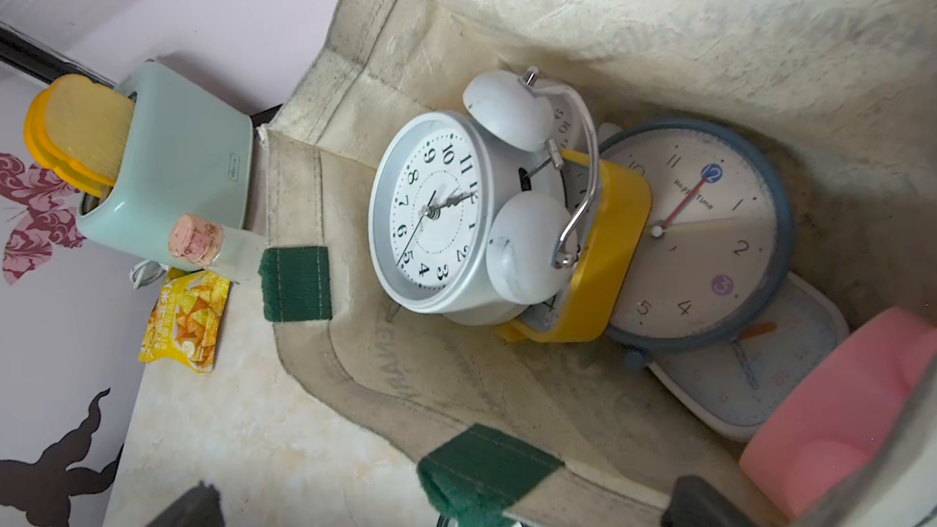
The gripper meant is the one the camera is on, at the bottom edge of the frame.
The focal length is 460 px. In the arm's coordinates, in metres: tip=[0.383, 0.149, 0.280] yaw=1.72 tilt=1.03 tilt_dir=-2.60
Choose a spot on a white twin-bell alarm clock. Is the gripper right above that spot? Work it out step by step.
White twin-bell alarm clock: at (474, 228)
Going straight down, the gripper lands at: (553, 503)
Error right in the image ≈ -0.038 m
Error up in the image ≈ 0.106 m
Image right, in the arm's axes = (cos(yaw), sin(yaw)) = (cos(1.72), sin(1.72)) = (-0.149, 0.989)
Image up, in the arm's axes = (-sin(yaw), cos(yaw)) = (-0.989, -0.149)
Move = error right · image right + error up · image up = -0.038 · (-0.149, 0.989) + 0.106 · (-0.989, -0.149) = (-0.099, -0.053) m
New position = tip + move = (0.383, 0.149) + (-0.099, -0.053) = (0.284, 0.096) m
Distance to move = √((-0.099)² + (-0.053)²) = 0.112 m
Lined up (within 0.02 m)? 0.112 ≥ 0.02, so no
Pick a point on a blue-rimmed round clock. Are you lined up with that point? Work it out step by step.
Blue-rimmed round clock: at (708, 268)
Going straight down, the gripper lands at: (553, 503)
Error right in the image ≈ 0.051 m
Error up in the image ≈ 0.105 m
Image right, in the arm's axes = (cos(yaw), sin(yaw)) = (cos(1.72), sin(1.72)) = (-0.149, 0.989)
Image up, in the arm's axes = (-sin(yaw), cos(yaw)) = (-0.989, -0.149)
Move = error right · image right + error up · image up = 0.051 · (-0.149, 0.989) + 0.105 · (-0.989, -0.149) = (-0.111, 0.035) m
New position = tip + move = (0.383, 0.149) + (-0.111, 0.035) = (0.272, 0.184) m
Distance to move = √((-0.111)² + 0.035²) = 0.116 m
Lined up (within 0.02 m)? 0.116 ≥ 0.02, so no
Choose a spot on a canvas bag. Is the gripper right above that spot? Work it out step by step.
Canvas bag: at (869, 4)
Going straight down, the gripper lands at: (553, 503)
Error right in the image ≈ 0.122 m
Error up in the image ≈ 0.148 m
Image right, in the arm's axes = (cos(yaw), sin(yaw)) = (cos(1.72), sin(1.72)) = (-0.149, 0.989)
Image up, in the arm's axes = (-sin(yaw), cos(yaw)) = (-0.989, -0.149)
Move = error right · image right + error up · image up = 0.122 · (-0.149, 0.989) + 0.148 · (-0.989, -0.149) = (-0.165, 0.099) m
New position = tip + move = (0.383, 0.149) + (-0.165, 0.099) = (0.218, 0.248) m
Distance to move = √((-0.165)² + 0.099²) = 0.192 m
Lined up (within 0.02 m)? 0.192 ≥ 0.02, so no
